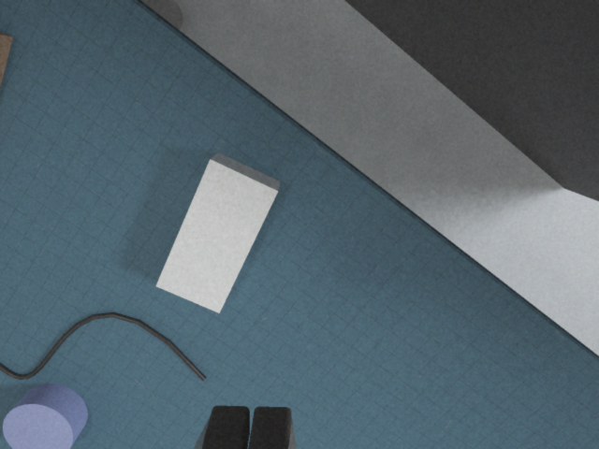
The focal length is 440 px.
Of the point at [151, 361] and the block @ [218, 232], the one with less distance to the fingertips is the block @ [218, 232].
Looking at the point at [176, 182] and the cylinder, the one closer to the robot's fingers is the point at [176, 182].
Relative to the camera, the point at [207, 403] sits at a depth of 0.360 metres.
The horizontal offset in the image from the tool tip to the point at [207, 403] is 0.065 metres left.
